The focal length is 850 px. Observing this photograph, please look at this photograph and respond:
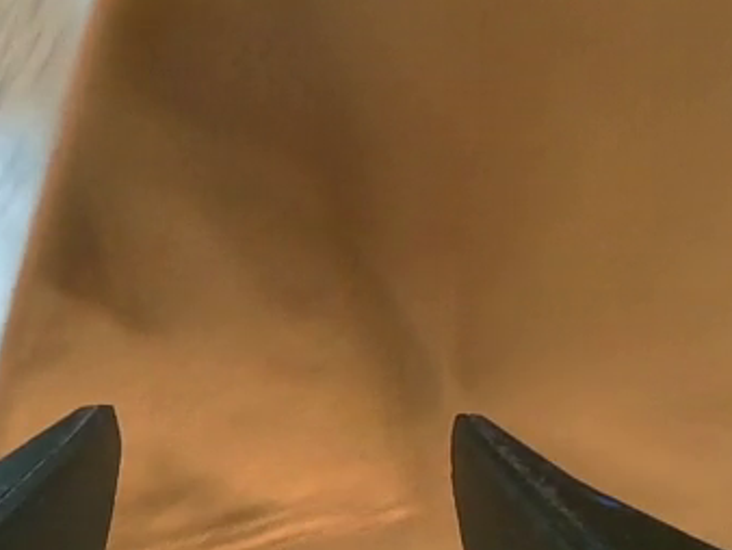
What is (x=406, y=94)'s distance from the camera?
0.137m

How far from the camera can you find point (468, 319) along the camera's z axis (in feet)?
0.507

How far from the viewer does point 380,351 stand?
16.0cm

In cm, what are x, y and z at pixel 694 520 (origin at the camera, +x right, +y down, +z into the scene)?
(6.4, 4.8, 16.8)

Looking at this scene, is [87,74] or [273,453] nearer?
[87,74]

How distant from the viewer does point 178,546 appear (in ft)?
0.634

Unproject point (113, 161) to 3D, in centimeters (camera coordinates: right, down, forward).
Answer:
(-4.5, -2.0, 15.0)

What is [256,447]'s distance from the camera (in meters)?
0.176

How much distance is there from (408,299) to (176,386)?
5.2cm

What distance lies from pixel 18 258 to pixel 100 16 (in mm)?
52

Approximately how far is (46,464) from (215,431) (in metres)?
0.067

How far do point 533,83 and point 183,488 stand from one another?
11.3 centimetres

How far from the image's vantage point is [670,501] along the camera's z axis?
0.167m

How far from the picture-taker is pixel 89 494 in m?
0.129

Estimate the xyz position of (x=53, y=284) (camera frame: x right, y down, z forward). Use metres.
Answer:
(-0.062, 0.002, 0.164)

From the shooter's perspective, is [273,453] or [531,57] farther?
[273,453]

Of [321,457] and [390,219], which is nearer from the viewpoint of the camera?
[390,219]

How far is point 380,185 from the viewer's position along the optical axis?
14.5 centimetres

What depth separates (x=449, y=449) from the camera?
0.169 metres

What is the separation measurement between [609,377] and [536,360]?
0.53 inches

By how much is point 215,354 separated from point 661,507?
0.092 metres
